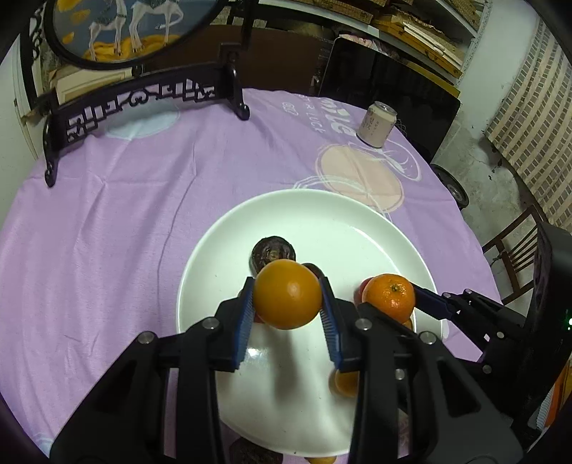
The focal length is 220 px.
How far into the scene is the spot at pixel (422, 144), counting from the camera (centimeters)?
119.6 centimeters
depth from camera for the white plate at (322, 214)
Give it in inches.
9.5 inches
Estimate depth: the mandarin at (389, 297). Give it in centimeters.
14.9 centimeters
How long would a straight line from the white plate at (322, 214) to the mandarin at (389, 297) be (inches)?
4.7 inches
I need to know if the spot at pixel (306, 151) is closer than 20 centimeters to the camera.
no
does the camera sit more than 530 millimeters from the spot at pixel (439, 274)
no
